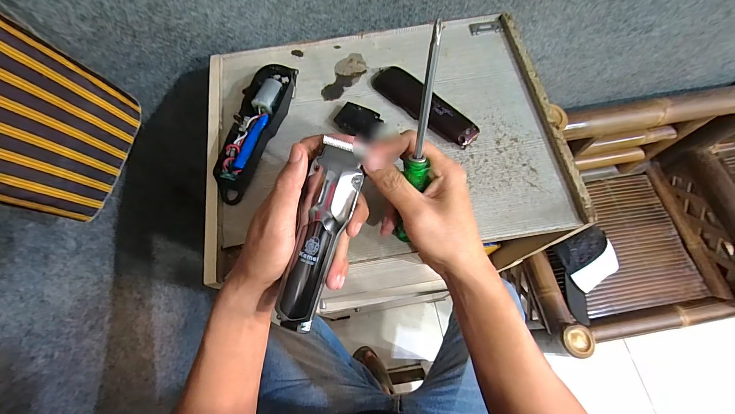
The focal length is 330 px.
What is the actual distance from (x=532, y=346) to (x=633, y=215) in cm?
89.6

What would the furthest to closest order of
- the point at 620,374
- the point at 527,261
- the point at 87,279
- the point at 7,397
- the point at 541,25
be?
the point at 620,374
the point at 527,261
the point at 541,25
the point at 87,279
the point at 7,397

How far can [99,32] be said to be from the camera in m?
0.414

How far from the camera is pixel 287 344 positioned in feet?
2.027

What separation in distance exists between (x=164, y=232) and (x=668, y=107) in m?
1.072

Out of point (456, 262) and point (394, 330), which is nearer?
point (456, 262)

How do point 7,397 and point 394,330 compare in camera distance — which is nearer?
point 7,397

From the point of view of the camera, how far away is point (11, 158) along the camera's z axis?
0.823 feet

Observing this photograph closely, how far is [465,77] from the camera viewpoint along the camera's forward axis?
1.342ft

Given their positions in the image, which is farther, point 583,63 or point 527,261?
point 527,261

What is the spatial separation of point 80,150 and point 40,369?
0.289m

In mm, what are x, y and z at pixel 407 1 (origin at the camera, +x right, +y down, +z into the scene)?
(55, -283, 449)

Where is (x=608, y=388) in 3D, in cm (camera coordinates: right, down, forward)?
(88.4, 66.3, 119.1)

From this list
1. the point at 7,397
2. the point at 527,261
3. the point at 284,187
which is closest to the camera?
the point at 284,187

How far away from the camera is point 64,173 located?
28.6 centimetres

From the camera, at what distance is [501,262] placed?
55.7 cm

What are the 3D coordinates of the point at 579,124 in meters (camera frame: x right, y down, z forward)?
(0.453, -0.175, 0.695)

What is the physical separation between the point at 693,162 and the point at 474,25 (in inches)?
35.13

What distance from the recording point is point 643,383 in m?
1.061

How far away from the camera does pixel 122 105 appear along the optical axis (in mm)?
320

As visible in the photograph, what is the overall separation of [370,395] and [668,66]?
0.880 m

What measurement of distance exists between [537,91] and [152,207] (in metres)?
0.670

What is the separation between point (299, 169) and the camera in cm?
25.8
